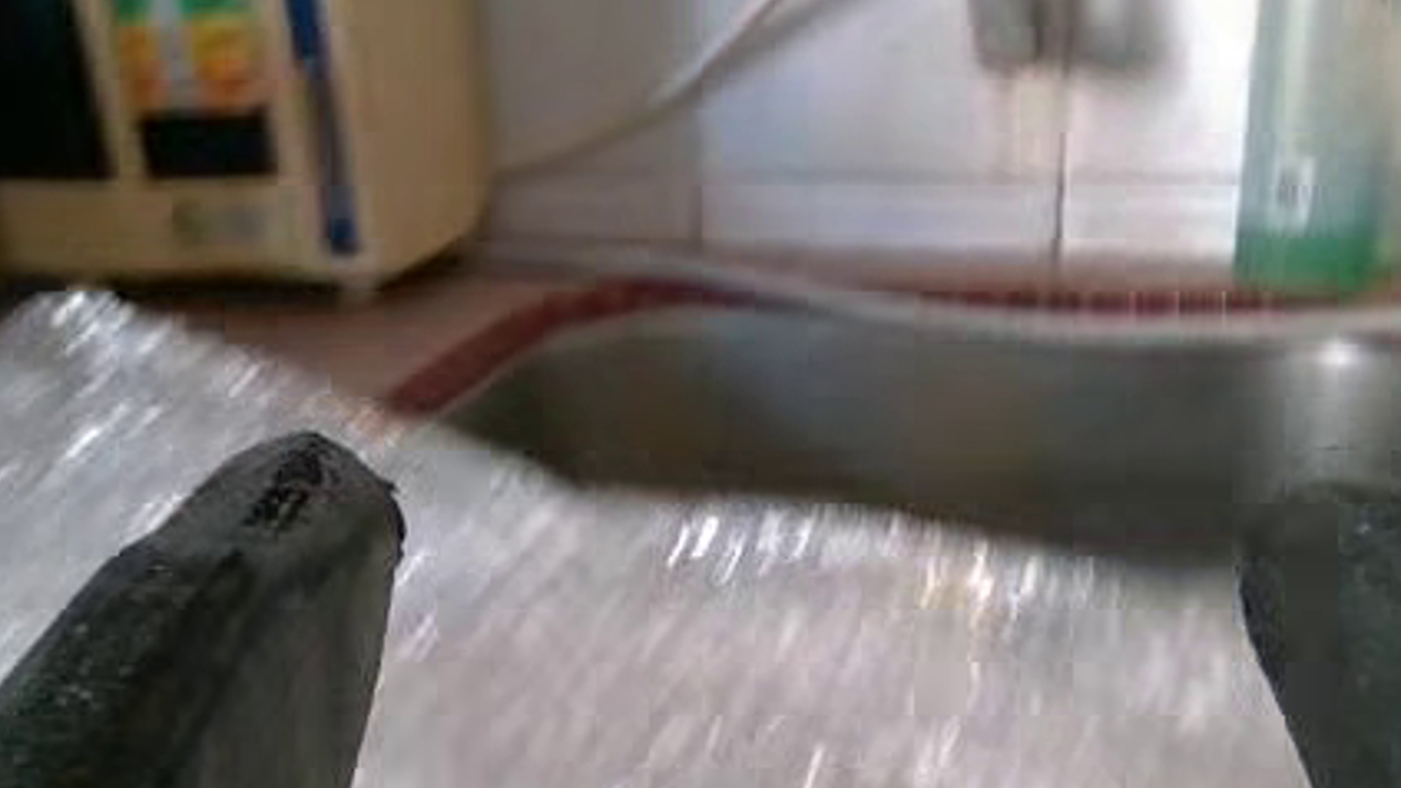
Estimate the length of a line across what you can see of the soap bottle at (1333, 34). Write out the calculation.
Real size ≈ 5.5 cm
Endpoints: (1260, 26), (1398, 41)
Size in pixels = √((1398 − 1260)² + (41 − 26)²) = 139 px
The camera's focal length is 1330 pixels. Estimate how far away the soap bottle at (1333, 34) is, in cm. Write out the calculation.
Depth = focal length × real size ÷ size in pixels = 1330 × 5.5 ÷ 139 = 52.6 cm
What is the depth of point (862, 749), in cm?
22.9
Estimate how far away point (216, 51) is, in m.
0.581
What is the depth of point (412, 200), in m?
0.620
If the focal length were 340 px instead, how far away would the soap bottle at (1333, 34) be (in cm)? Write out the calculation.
Depth = focal length × real size ÷ size in pixels = 340 × 5.5 ÷ 139 = 13.5 cm
